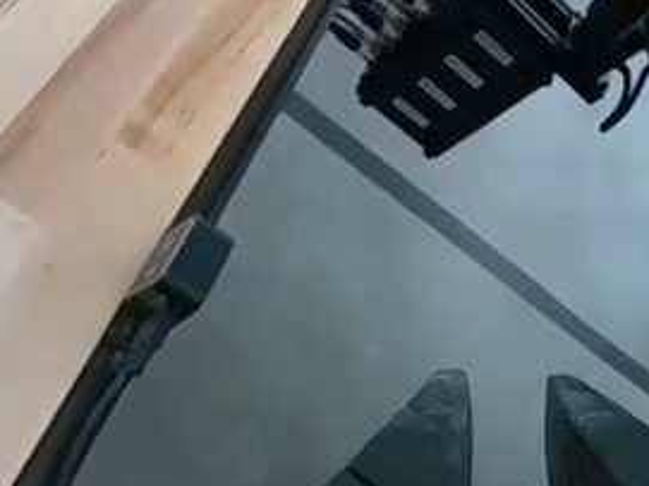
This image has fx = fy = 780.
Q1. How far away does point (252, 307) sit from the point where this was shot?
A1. about 146.2cm

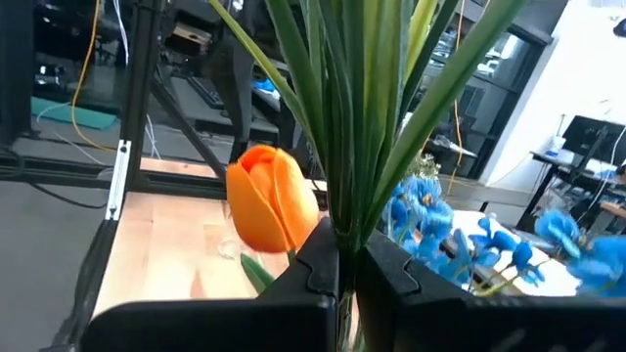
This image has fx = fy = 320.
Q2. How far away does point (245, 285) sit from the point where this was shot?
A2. about 49.6cm

